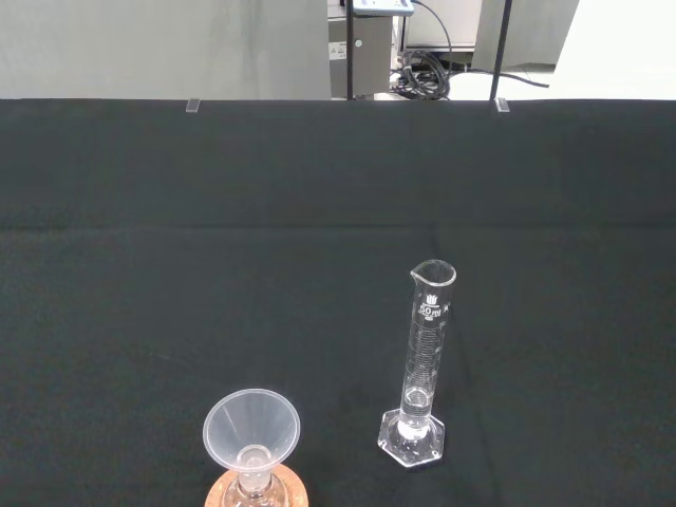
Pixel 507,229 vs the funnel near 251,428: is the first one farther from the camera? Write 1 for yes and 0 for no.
1

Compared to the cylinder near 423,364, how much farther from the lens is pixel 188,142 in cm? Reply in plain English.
44.7 centimetres behind.

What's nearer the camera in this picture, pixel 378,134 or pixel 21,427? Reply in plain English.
Going with pixel 21,427.

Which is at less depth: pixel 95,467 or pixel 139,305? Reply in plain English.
It looks like pixel 95,467 is nearer.

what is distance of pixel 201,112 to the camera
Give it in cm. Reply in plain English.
Maybe 101.0 centimetres.

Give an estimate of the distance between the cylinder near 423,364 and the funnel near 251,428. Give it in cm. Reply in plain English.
13.8 centimetres

